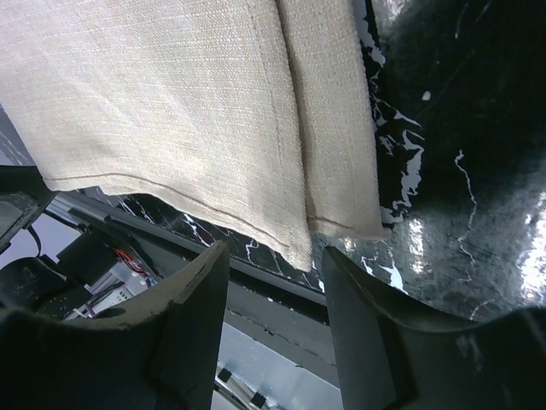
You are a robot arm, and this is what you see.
how far is it the point at 330,159 to the point at 26,260
(Unit: m)
Roughly 0.449 metres in a straight line.
From where this photo was taken, how far away is the point at 196,216 in m?
Around 0.199 metres.
Let me know whether the point at 26,260 is farther from the camera than 0.3 metres. Yes or no?
Yes.
Please tell me the depth of the point at 235,342 as seen from the camera. (Unit: m)
Its depth is about 0.462 metres.
Is the camera closer to the point at 153,118 than to the point at 310,337? Yes or no?
Yes.
What's the length of the vector from the point at 153,118 to the point at 357,102 in m?
roughly 0.118 metres
How far into the scene is the point at 330,159, counting from the camera in m?
0.118 metres from the camera.
how far the point at 310,337 from the point at 235,342
(Unit: m)
About 0.226 metres apart.
